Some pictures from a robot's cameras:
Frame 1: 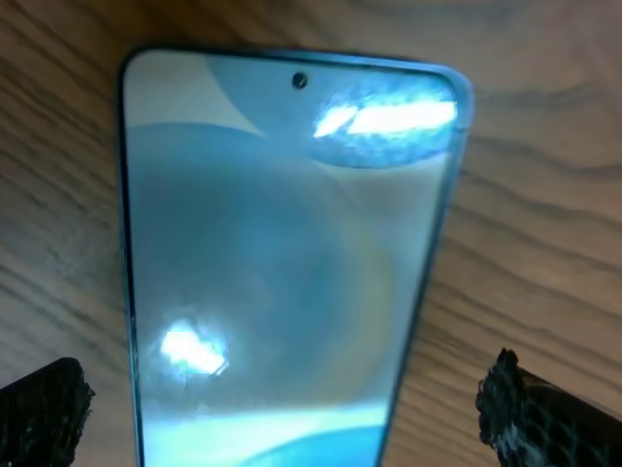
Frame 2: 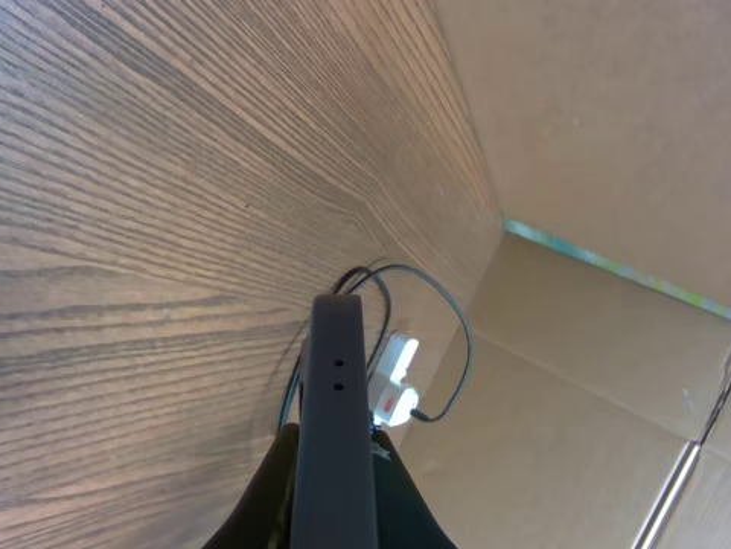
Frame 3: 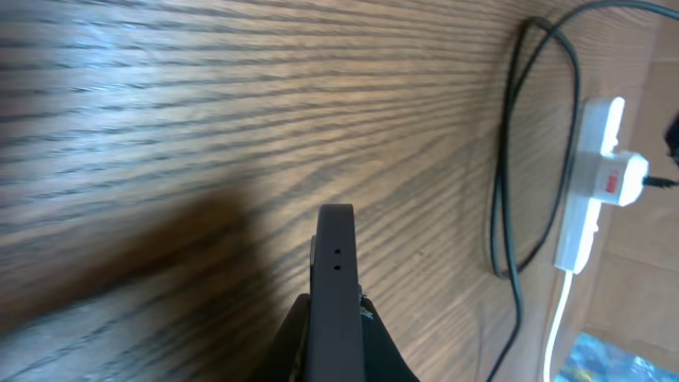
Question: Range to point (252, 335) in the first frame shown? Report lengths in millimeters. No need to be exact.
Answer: Maybe 116 millimeters.

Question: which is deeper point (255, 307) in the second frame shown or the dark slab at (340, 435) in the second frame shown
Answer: point (255, 307) in the second frame shown

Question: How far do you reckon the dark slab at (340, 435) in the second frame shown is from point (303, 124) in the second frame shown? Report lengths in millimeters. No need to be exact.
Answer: About 252 millimeters, straight-line.

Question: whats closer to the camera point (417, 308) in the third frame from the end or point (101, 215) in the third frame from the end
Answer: Point (101, 215) in the third frame from the end is the nearer one.

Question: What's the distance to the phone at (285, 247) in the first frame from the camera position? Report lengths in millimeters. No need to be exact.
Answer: Maybe 109 millimeters.

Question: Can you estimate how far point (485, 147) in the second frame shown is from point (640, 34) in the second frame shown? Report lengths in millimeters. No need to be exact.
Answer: roughly 314 millimeters

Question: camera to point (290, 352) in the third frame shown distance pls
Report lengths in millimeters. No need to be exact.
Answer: Roughly 63 millimeters from the viewpoint.

